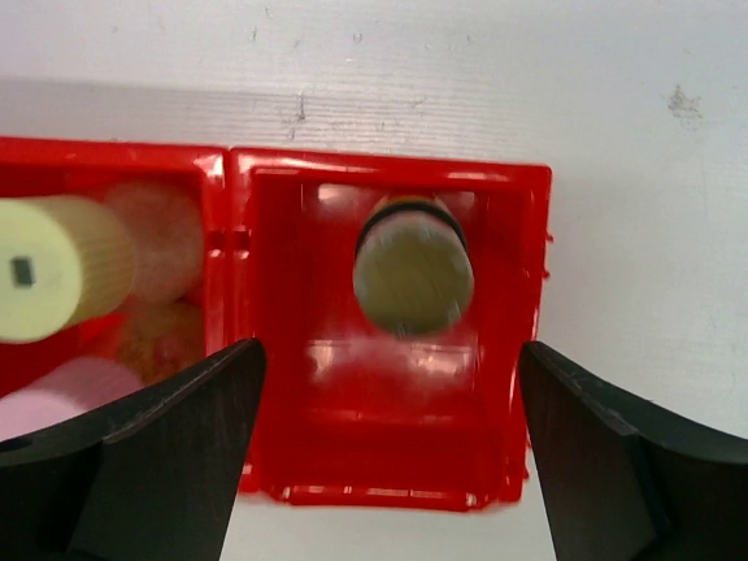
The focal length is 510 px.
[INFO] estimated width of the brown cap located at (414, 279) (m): 0.027
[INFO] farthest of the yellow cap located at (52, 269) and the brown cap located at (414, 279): yellow cap
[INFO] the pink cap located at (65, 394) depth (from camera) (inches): 6.8
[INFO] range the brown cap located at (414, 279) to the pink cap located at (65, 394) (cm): 13.8
